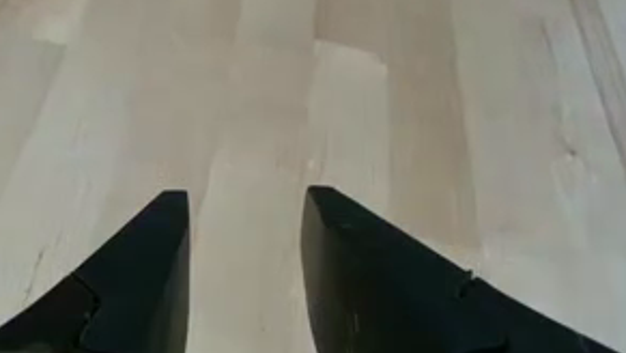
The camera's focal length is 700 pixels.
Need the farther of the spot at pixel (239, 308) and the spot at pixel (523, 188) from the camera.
spot at pixel (523, 188)
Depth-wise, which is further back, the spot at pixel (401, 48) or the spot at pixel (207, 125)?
spot at pixel (401, 48)
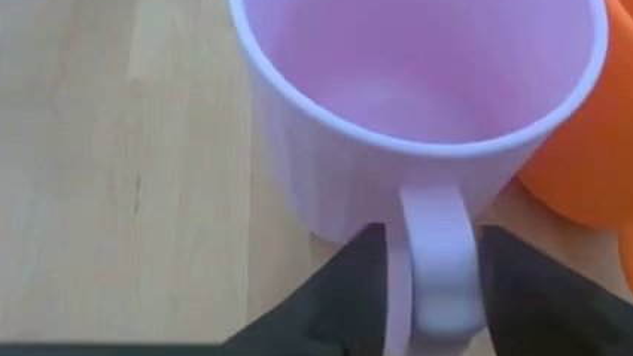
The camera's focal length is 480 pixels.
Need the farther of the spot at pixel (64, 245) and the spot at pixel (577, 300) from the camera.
spot at pixel (64, 245)
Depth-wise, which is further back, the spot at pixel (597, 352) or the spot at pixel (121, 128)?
spot at pixel (121, 128)
